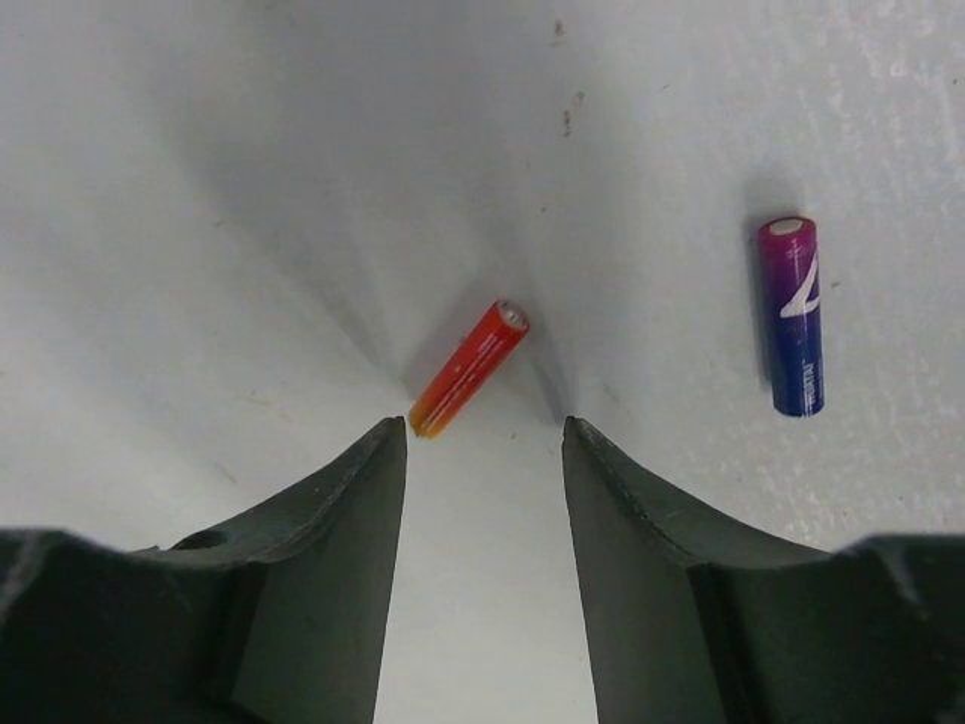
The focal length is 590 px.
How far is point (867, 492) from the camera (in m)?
0.146
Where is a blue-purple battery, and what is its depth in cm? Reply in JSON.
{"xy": [792, 312], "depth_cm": 11.6}
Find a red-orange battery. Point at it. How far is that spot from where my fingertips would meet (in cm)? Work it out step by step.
Where the fingertips would meet: at (484, 432), depth ≈ 14.9 cm
Red-orange battery: at (468, 370), depth ≈ 14.5 cm
Ahead = object depth - fingertip depth = 14.5 - 14.9 = -0.4 cm
Right of the fingertips ≈ -0.4 cm
Down from the fingertips ≈ -1.6 cm
Distance = sqrt(ahead^2 + right^2 + down^2) = sqrt((-0.4)^2 + (-0.4)^2 + (-1.6)^2) = 1.7 cm
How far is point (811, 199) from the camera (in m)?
0.112
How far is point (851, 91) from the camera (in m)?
0.101
